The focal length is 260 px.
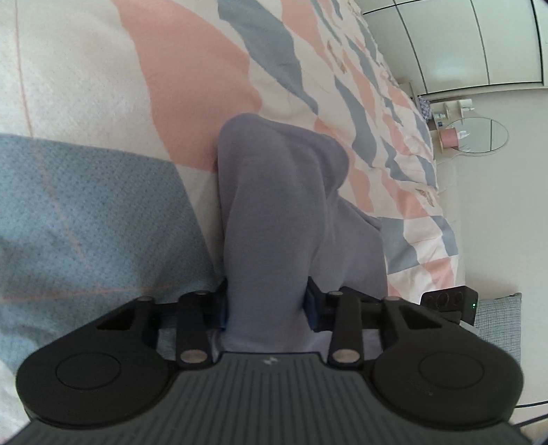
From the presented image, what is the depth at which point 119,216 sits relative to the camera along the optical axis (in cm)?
9.4

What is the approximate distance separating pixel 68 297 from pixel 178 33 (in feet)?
0.510

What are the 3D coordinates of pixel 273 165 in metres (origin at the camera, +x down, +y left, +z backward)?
(-0.028, 0.000, -0.123)

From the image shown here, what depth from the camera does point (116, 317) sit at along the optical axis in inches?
2.98

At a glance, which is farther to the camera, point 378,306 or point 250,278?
point 250,278

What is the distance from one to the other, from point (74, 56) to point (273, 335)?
15.8cm

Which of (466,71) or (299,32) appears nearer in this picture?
(299,32)

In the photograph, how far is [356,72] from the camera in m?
0.477

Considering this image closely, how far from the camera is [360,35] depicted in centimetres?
62.6

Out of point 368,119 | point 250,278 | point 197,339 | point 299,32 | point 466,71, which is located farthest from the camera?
point 466,71

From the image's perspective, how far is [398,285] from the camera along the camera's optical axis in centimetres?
50.4

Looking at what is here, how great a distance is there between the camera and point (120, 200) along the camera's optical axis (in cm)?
9.5

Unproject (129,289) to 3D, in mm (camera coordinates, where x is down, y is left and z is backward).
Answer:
(29, 61, -97)

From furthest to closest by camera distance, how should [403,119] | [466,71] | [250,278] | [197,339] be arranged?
[466,71], [403,119], [250,278], [197,339]

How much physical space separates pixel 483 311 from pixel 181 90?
119.8 cm

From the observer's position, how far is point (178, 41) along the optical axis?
12.2cm

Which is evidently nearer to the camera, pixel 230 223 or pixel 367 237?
pixel 230 223

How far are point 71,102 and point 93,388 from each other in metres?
0.101

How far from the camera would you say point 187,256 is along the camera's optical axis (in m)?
0.124

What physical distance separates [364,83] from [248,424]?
0.632 m

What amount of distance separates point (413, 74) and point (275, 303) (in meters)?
2.195

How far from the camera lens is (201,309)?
92mm

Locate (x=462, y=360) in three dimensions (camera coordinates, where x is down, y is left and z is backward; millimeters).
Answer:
(37, -50, -49)
